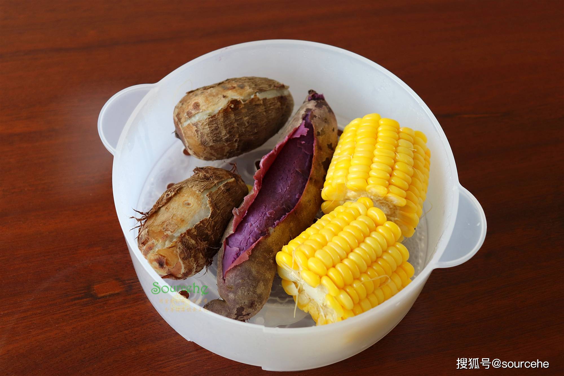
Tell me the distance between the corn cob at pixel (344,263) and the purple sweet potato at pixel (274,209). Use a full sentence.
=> From the corn cob at pixel (344,263) to the purple sweet potato at pixel (274,209) it is 2.3 inches.
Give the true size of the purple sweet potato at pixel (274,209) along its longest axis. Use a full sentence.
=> Taking its longest dimension, the purple sweet potato at pixel (274,209) measures about 5.6 inches.
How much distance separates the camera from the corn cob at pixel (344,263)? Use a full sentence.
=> Looking through the camera, the corn cob at pixel (344,263) is about 15.5 inches away.
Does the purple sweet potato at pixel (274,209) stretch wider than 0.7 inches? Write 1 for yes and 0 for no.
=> 1
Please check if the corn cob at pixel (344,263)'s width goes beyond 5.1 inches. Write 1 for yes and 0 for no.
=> 0
